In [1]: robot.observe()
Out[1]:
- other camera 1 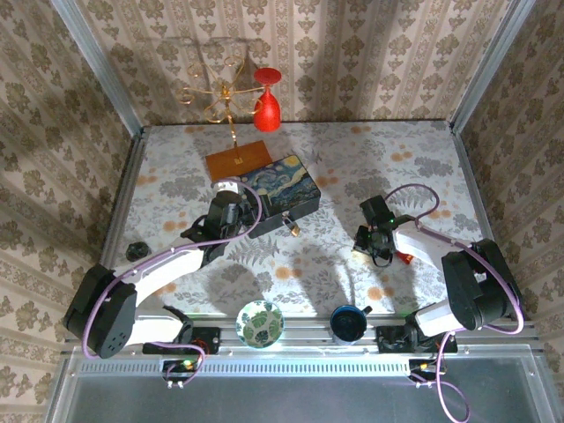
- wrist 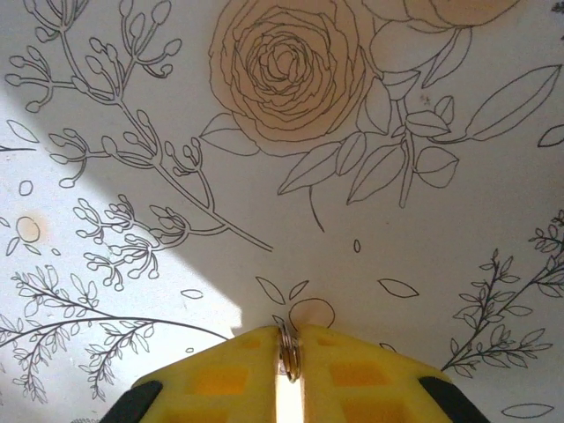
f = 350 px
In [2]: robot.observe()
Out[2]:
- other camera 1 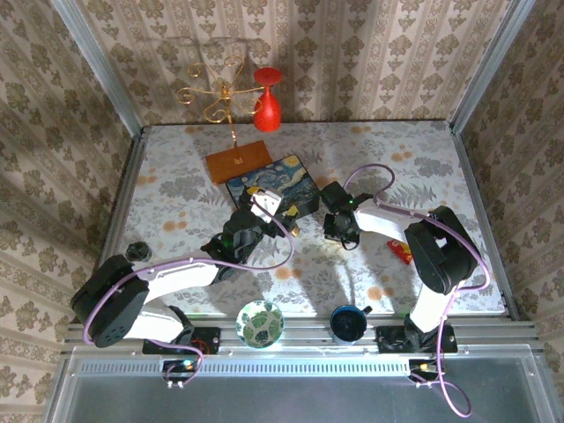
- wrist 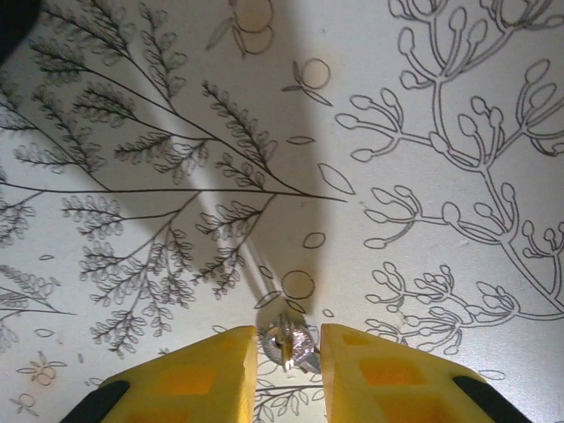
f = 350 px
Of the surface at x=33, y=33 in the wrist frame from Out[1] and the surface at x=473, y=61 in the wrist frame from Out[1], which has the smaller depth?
surface at x=473, y=61 in the wrist frame from Out[1]
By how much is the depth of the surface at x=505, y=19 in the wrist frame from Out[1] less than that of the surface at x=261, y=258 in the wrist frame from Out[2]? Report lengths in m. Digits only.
0.027
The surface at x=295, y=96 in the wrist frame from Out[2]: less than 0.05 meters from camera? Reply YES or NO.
NO
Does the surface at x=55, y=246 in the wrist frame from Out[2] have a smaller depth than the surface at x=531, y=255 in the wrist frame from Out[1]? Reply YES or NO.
NO
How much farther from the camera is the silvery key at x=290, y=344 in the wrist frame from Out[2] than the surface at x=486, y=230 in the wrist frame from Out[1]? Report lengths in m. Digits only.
0.021
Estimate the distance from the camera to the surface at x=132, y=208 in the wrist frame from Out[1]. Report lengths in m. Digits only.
0.099
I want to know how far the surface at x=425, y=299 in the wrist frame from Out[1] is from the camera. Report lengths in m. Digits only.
0.086
